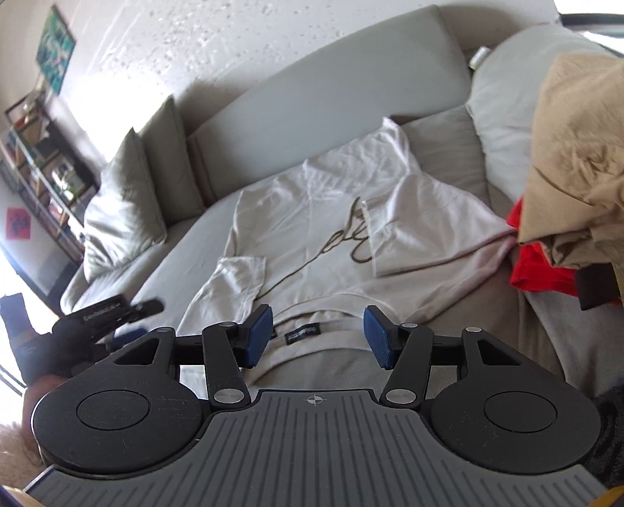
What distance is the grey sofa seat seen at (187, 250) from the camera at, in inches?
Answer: 25.6
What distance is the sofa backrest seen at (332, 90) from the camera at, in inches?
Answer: 24.2
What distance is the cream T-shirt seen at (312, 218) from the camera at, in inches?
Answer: 17.2
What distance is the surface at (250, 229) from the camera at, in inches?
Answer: 20.5
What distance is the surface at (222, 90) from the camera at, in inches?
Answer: 32.7
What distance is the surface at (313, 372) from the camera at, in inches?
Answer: 8.6
